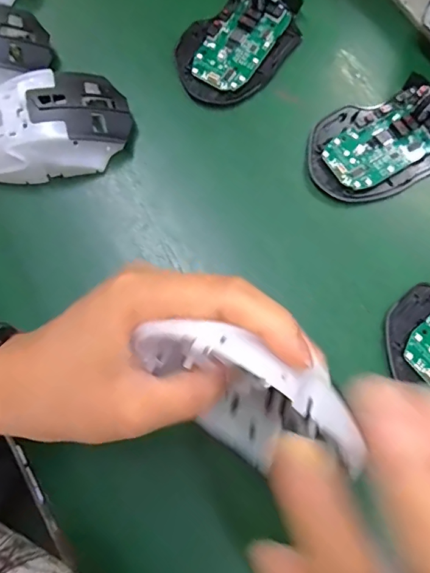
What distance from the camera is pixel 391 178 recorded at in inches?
12.11

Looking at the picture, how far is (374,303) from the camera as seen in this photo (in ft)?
0.957

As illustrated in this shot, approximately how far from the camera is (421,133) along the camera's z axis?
0.311 metres

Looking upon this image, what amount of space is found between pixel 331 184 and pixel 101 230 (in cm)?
16.2

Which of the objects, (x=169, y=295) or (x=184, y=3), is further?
(x=184, y=3)

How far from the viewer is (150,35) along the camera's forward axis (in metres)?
0.358

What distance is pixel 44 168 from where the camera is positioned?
0.304m

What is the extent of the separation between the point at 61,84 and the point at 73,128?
0.107 feet

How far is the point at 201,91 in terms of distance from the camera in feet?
1.064

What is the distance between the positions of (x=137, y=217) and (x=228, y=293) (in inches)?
6.42

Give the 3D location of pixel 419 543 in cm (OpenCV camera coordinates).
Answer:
(5.2, 6.5, 11.2)

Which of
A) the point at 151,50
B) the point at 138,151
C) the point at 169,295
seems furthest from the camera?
the point at 151,50

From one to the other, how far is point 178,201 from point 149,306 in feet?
0.512

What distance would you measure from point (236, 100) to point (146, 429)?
0.811 ft

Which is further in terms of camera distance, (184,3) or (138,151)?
(184,3)

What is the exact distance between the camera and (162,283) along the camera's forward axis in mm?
168

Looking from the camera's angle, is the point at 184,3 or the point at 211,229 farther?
the point at 184,3

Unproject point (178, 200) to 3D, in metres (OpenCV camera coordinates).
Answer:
(-0.025, -0.060, 0.307)

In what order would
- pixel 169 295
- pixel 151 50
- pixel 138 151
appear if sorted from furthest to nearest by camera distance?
pixel 151 50
pixel 138 151
pixel 169 295

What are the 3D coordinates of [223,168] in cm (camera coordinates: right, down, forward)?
(0.6, -8.3, 31.2)

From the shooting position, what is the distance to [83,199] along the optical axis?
312mm

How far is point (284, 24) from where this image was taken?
13.30 inches
